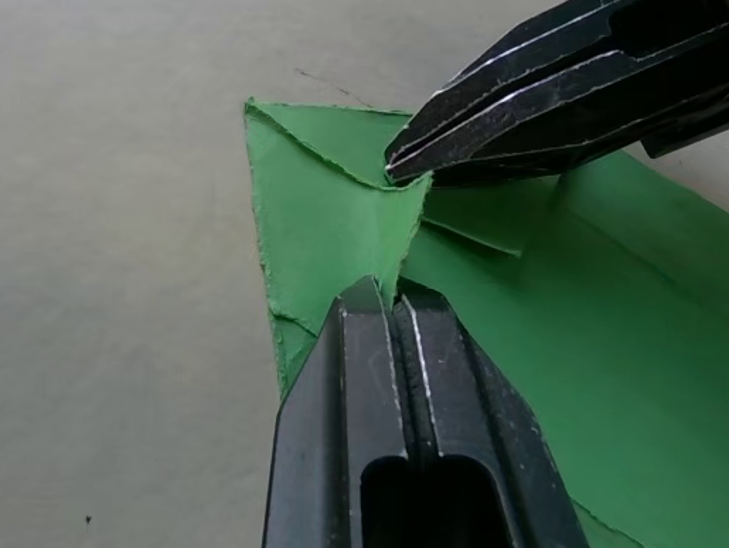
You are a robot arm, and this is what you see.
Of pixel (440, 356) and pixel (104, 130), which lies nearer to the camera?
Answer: pixel (440, 356)
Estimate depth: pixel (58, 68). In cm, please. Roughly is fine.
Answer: 11 cm
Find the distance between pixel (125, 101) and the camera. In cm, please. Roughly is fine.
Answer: 12 cm
